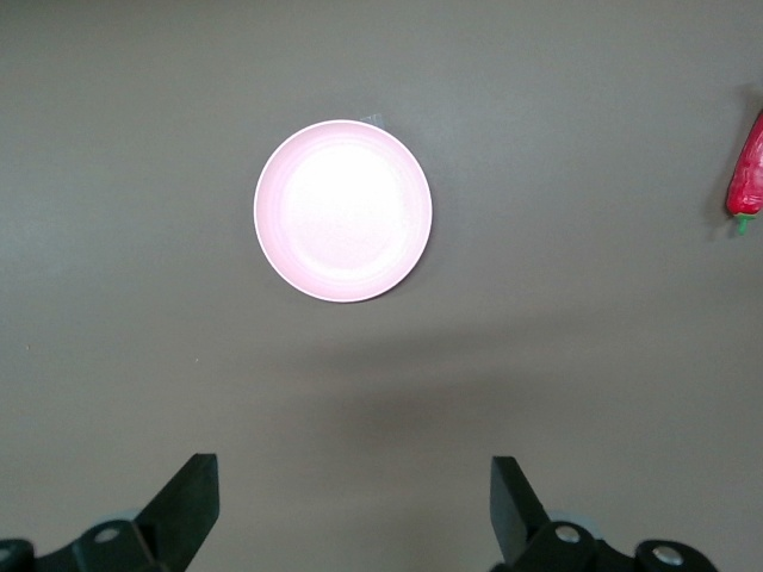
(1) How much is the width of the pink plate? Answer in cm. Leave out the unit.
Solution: 19.5
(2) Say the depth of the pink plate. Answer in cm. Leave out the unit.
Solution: 51.9
